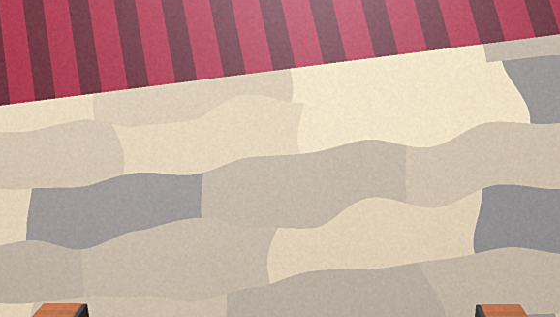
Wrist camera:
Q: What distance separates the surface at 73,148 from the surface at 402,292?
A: 11.9 centimeters
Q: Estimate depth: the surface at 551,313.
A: 15.1 centimeters
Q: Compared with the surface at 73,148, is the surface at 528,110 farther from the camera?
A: no
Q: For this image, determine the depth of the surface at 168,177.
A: 18.1 centimeters
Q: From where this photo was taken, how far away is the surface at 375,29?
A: 17.5 centimeters
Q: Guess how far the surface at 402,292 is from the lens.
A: 16.1 centimeters
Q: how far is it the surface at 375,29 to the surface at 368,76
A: 1.6 centimeters
